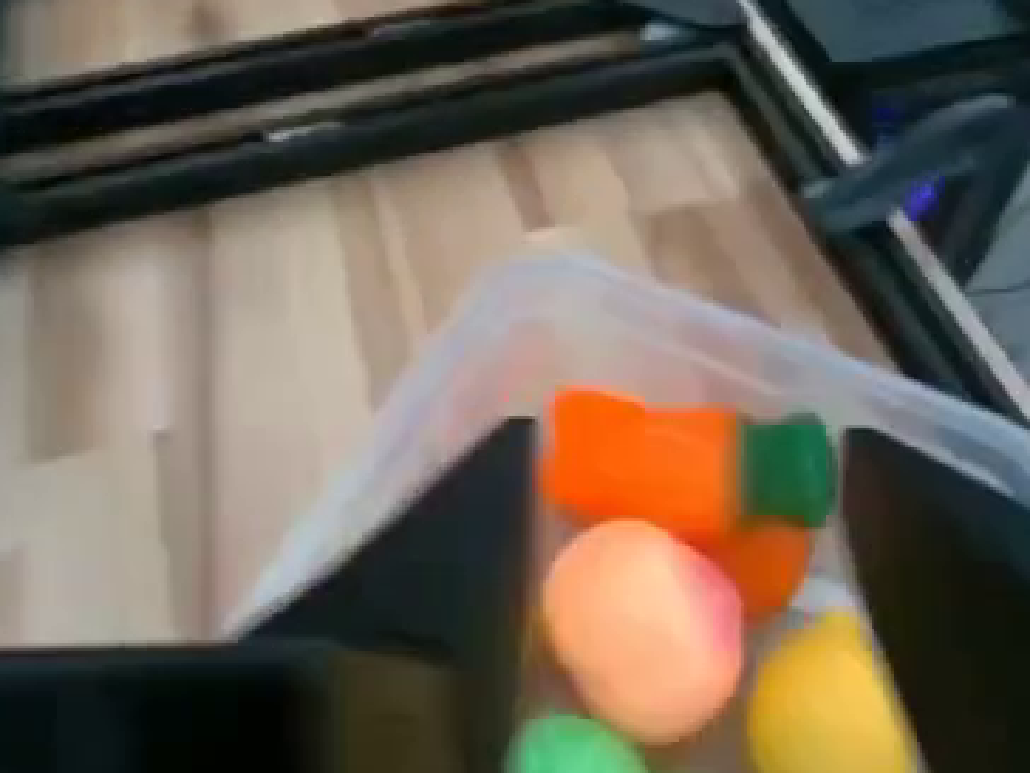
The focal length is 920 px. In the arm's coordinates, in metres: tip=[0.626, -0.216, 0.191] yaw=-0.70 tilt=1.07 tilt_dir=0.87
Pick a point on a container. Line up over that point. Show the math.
Container: at (558, 324)
Where the gripper would land: (634, 765)
Gap right in the picture ≈ -0.021 m
Gap up in the picture ≈ 0.132 m
Picture right, in the arm's axes = (cos(yaw), sin(yaw)) = (cos(-0.70), sin(-0.70)) = (0.765, -0.644)
Picture up, in the arm's axes = (-sin(yaw), cos(yaw)) = (0.644, 0.765)
Move = gap right × picture right + gap up × picture up = -0.021 × (0.765, -0.644) + 0.132 × (0.644, 0.765) = (0.069, 0.115) m
Target = tip + move = (0.626, -0.216) + (0.069, 0.115) = (0.695, -0.101) m
Distance to move = √(0.069² + 0.115²) = 0.134 m
Lined up to begin with (within 0.02 m)? 0.134 ≥ 0.02, so no
